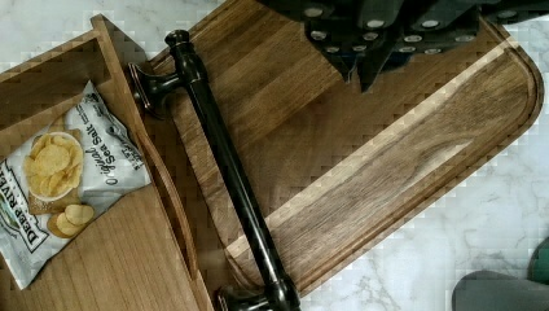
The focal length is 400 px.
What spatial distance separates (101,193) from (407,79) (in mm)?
339

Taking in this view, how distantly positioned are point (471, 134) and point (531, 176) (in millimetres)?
75

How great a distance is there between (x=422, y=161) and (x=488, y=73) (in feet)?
0.384

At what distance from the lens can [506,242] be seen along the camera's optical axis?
411 millimetres

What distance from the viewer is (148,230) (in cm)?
43.1

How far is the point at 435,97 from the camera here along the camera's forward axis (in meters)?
0.428

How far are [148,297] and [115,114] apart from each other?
0.644 ft

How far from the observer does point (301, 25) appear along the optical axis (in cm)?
45.1

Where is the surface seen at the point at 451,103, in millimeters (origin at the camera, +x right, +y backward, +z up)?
(181, -425, 51)

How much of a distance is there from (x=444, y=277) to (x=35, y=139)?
0.441m

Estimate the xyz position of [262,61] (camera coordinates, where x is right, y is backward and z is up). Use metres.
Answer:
(-0.021, -0.451, 0.101)

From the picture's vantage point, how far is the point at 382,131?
42.9cm

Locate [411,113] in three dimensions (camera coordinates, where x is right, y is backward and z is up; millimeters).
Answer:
(140, -428, 40)

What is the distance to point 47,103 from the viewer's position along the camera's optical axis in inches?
17.19

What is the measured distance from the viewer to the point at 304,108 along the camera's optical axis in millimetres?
440

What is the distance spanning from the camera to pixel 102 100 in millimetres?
421

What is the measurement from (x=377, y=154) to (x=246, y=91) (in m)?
0.160

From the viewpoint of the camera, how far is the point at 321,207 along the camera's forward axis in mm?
428
